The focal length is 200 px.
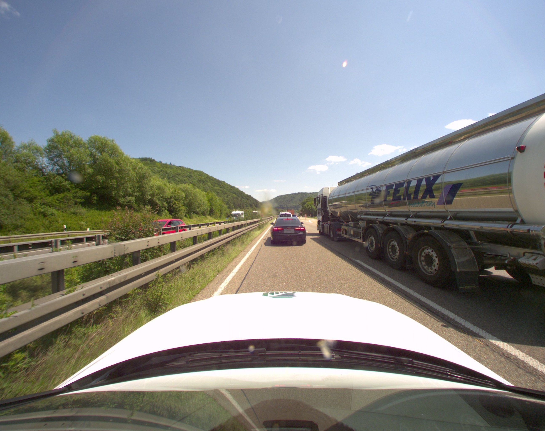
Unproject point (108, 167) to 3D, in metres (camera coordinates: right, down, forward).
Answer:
(-23.76, -6.52, 28.90)

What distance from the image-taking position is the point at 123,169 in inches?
1199

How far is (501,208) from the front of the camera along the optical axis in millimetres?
3147

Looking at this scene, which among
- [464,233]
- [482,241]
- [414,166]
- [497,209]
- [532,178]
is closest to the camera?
[532,178]

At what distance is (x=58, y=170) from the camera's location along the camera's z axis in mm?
25768

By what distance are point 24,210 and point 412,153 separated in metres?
15.3

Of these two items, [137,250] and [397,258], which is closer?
[137,250]

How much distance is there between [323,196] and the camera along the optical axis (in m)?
14.6

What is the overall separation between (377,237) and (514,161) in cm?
403

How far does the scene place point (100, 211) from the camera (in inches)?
1143

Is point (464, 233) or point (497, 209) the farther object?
point (464, 233)

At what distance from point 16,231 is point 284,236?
448 inches

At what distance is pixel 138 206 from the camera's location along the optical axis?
38.2 m

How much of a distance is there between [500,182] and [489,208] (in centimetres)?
54

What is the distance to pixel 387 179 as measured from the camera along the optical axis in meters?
6.32

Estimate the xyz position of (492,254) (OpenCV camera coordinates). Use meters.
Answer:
(3.81, 0.71, 3.59)

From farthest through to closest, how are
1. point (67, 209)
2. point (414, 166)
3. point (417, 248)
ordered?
point (67, 209), point (414, 166), point (417, 248)

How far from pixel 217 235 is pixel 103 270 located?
659 cm

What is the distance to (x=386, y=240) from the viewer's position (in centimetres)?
603

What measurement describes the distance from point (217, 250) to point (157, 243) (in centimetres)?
312

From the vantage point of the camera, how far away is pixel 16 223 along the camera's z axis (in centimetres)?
852

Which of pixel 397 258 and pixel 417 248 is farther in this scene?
pixel 397 258

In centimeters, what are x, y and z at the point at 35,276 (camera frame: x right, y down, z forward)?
(-245, 62, 207)
